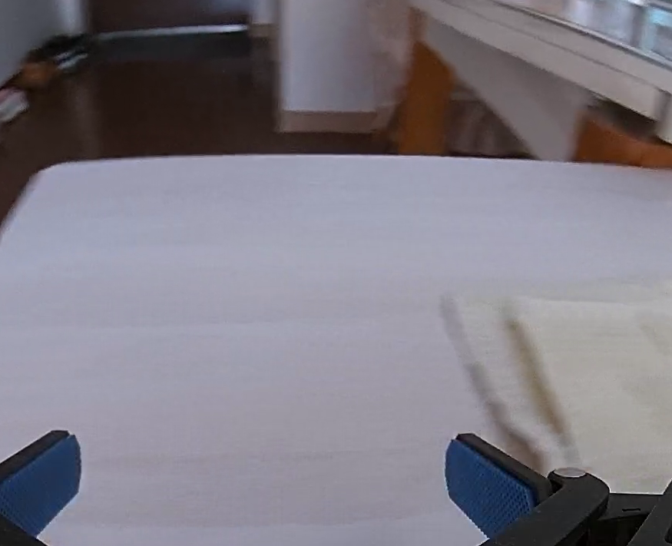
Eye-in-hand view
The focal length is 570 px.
How far off is point column 386, row 35 from whoever took this picture, in centimeters? Round it. Reply in plain English.
I'd say 156 centimeters.

How far is the pale wooden table at column 259, row 282 from where the picture was taken, in centimeters? Round it. Reply in plain English.
Roughly 28 centimeters.

Give me the range from the camera to the cream towel at column 643, row 374. (Unit: centimeters) Round it. Reply in plain English.
I'd say 24 centimeters.

Compared with point column 235, row 13, is point column 597, row 51 closer to the camera?
Yes.

Quick one: depth of point column 64, row 107, in centimeters? Round it. Reply in plain English.
219 centimeters from the camera.

Point column 263, row 56 — depth, in centimeters? Round it. Reply in plain English.
279 centimeters or so.

Estimate the true distance between point column 624, row 373 and the pale wooden table at column 259, row 282. (Unit: centimeters) Round it. Reply in plain English.
approx 18 centimeters

